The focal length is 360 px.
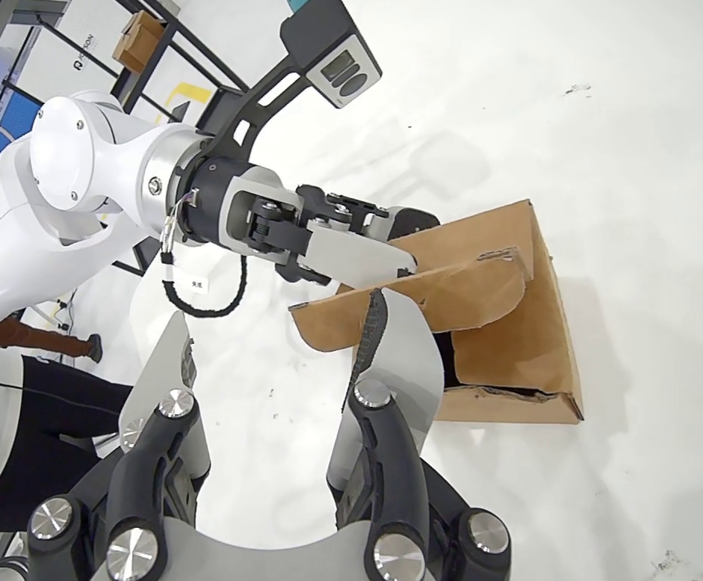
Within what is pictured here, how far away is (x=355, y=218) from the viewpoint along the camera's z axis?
0.780 ft

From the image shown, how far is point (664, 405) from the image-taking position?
0.18m

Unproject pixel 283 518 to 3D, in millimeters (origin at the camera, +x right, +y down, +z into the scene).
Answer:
(-52, 172, 254)

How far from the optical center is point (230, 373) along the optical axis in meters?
0.34

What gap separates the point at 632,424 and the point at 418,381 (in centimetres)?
14.4

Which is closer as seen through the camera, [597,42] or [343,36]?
[343,36]

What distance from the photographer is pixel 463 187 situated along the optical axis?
0.28 metres

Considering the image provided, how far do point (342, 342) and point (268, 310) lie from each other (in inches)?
7.52

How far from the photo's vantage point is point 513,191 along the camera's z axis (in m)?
0.25

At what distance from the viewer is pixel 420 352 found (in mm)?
100

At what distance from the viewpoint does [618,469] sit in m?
0.17

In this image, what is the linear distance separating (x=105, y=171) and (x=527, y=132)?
0.28m

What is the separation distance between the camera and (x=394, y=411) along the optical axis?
8.5cm

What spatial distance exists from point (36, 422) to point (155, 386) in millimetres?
764

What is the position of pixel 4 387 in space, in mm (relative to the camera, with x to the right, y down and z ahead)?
(-630, 177, 534)

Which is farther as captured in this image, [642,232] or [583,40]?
[583,40]
